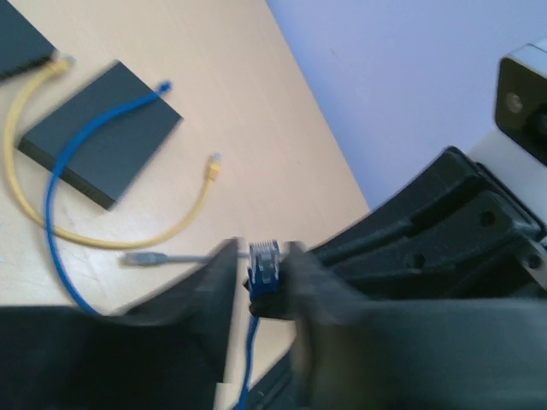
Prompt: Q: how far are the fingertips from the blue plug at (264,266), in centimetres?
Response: 0.9 cm.

